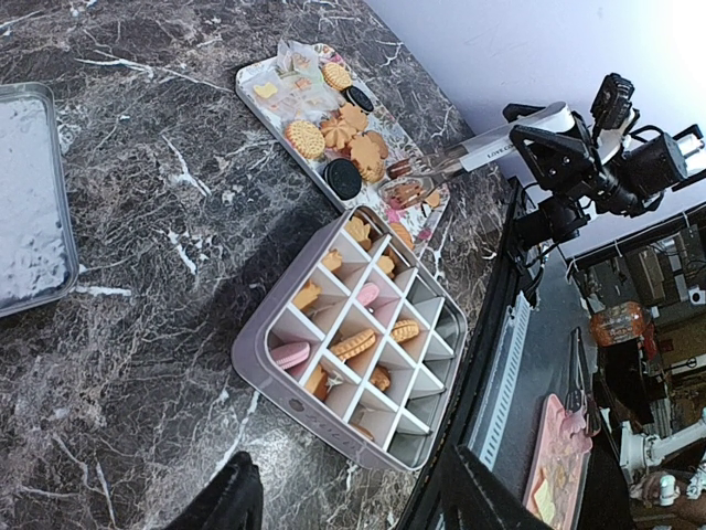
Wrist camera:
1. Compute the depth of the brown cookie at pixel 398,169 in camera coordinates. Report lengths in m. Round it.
0.46
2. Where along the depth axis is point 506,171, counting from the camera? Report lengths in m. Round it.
0.82
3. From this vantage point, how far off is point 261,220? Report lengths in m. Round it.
0.34
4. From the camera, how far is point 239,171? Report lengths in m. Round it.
0.34
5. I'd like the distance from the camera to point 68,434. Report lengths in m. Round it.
0.18
